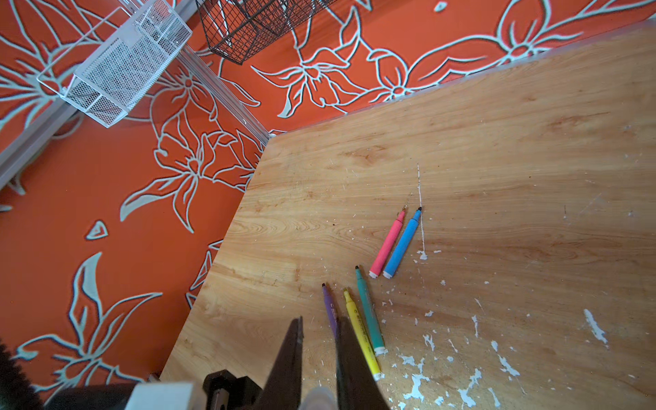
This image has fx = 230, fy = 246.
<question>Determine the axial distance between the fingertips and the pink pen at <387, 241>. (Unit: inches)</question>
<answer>9.8 in.</answer>
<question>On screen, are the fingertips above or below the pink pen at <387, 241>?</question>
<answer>Below.</answer>
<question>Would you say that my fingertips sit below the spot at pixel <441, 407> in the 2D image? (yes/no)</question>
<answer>No.</answer>
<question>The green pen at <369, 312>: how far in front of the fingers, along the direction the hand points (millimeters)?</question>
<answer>174 mm.</answer>
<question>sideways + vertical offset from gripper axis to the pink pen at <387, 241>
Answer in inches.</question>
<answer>Right by 4.5 in and down by 5.7 in.</answer>
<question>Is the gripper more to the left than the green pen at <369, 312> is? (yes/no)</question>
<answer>Yes.</answer>
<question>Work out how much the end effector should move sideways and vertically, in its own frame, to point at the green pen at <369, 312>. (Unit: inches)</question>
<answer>Right by 3.0 in and down by 8.3 in.</answer>
